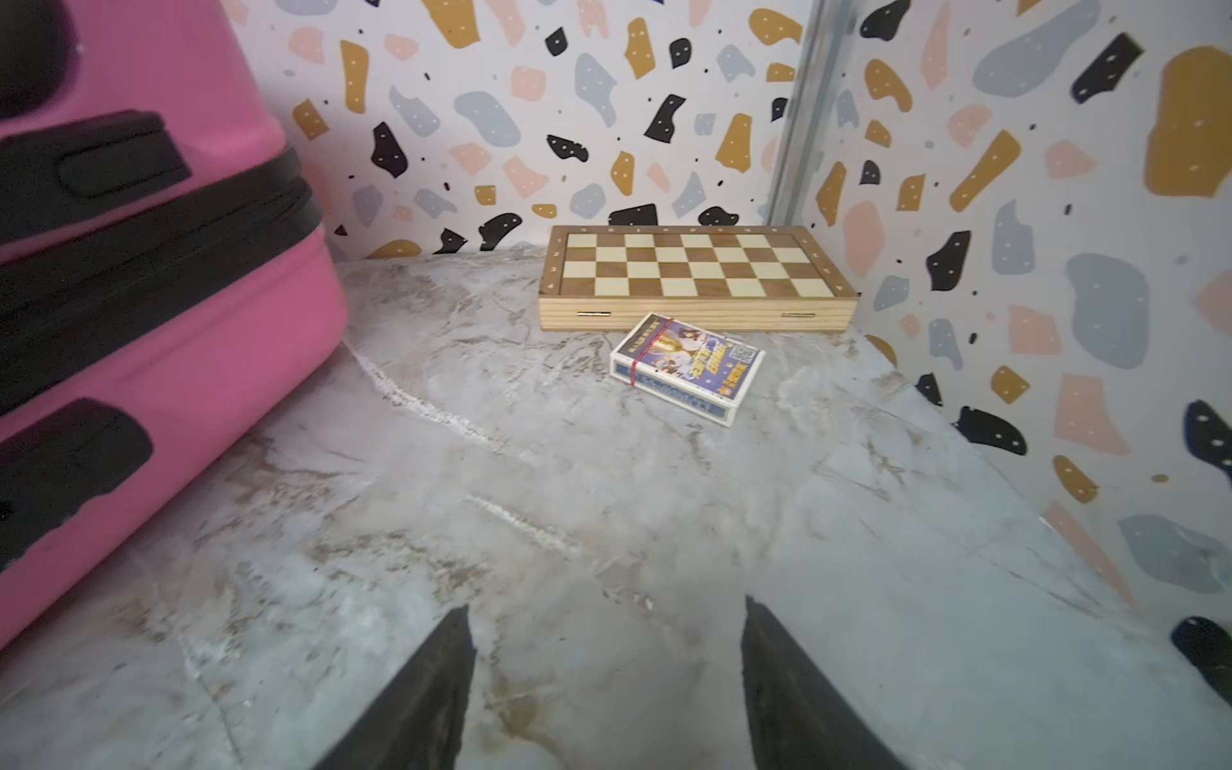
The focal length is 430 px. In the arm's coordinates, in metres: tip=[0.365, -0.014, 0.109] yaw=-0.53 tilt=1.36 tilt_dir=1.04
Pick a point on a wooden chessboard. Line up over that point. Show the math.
Wooden chessboard: pixel (742, 279)
Spot straight below the gripper: (605, 755)
Gap right in the image ≈ 0.103 m
Gap up in the image ≈ 0.268 m
Image right, in the arm's axes = (cos(yaw), sin(yaw)) = (cos(-0.53), sin(-0.53)) = (0.863, -0.506)
Image up, in the arm's axes = (-sin(yaw), cos(yaw)) = (0.506, 0.863)
Move = gap right × image right + gap up × image up = 0.103 × (0.863, -0.506) + 0.268 × (0.506, 0.863) = (0.224, 0.179) m
Target = tip + move = (0.365, -0.014) + (0.224, 0.179) = (0.589, 0.165) m
Distance to move = √(0.224² + 0.179²) = 0.287 m
Lined up to begin with (within 0.02 m)? 0.287 ≥ 0.02, so no
